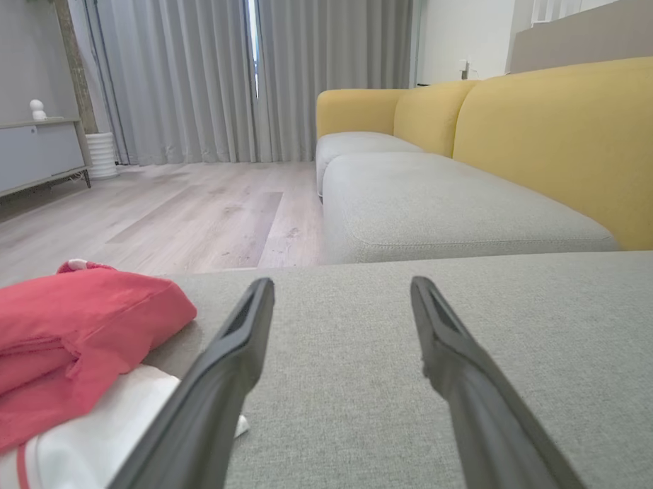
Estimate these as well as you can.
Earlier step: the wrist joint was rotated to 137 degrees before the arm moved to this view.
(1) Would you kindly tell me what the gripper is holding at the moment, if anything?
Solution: The gripper is open and isn't holding anything between its fingers.
(2) quick q: the yellow backrest located at (632,140) farther from cam than the point at (46,393)? Write 1 for yes and 0 for no.
Solution: 1
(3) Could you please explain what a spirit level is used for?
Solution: A spirit level is used to check whether a surface is perfectly horizontal or vertical.
(4) Guess how far the point at (110,252) is from the lens. Roughly is fine. Answer in a sentence.
Solution: The distance between the lens and the point at (110,252) is 1470 millimeters.
(5) How far from the camera would you say the garment located at (22,358) is? Roughly is fine. Answer in a sentence.
Solution: The range from the camera to the garment located at (22,358) is 198 millimeters.
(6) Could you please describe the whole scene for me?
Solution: This is a living room with a sofa that has light grey seats and yellow backs, on a pale wood floor with long grey curtains behind. Red and white fabric items lie on the grey surface in the foreground, to the left of two dark gripper fingers. A low cabinet stands at the far left, near a white ribbed pot.
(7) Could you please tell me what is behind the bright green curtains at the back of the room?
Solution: The curtains are grey, not green.
(8) What depth would a depth sensor at the camera report for the point at (145,71)? Roughly is fine. Answer in a sentence.
Solution: The distance from the camera to the point at (145,71) is 3332 millimeters.
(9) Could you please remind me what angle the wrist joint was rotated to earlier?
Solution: 137 degrees
